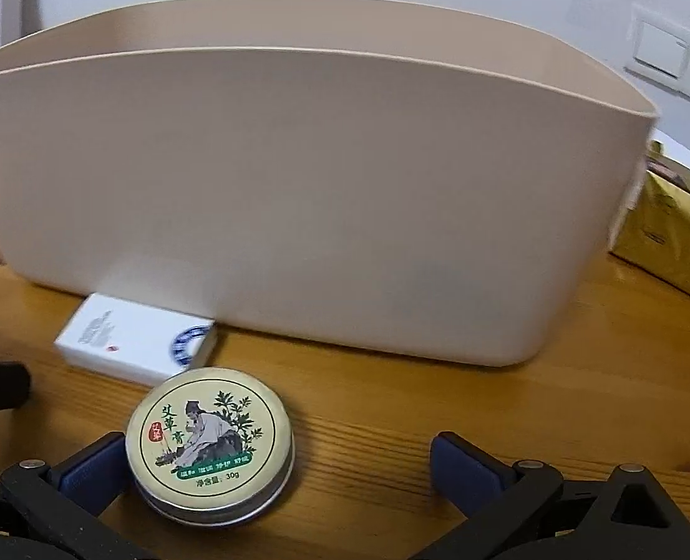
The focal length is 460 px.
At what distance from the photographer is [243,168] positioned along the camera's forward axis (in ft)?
0.423

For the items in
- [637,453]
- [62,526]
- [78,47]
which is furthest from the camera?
[78,47]

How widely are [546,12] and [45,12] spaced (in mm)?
666

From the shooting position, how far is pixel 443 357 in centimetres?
17.9

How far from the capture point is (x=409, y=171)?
12.3 centimetres

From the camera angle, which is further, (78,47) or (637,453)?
(78,47)

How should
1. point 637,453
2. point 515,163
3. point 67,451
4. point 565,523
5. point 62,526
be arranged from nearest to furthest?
point 62,526 → point 565,523 → point 515,163 → point 67,451 → point 637,453

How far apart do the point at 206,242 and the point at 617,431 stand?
18.2 cm

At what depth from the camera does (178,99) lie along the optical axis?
0.115m

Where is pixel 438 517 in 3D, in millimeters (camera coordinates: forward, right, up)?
(136, 32, -76)

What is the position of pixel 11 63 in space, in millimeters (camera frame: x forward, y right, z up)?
(189, -177, 128)

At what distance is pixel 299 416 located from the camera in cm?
16.3

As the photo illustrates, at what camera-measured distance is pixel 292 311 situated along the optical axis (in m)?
0.171

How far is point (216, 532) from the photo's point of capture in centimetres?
12.5

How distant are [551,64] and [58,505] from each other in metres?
0.293

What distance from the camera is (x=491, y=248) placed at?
13.7 cm

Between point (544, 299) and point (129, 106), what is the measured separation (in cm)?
14.6

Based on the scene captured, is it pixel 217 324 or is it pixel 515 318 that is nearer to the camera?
pixel 515 318

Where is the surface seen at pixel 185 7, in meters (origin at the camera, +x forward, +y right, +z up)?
(0.274, -0.104, 0.196)

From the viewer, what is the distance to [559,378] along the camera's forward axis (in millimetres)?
188

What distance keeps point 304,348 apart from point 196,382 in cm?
5.8

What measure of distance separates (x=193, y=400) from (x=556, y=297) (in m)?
0.128

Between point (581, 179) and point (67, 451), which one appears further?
point (67, 451)
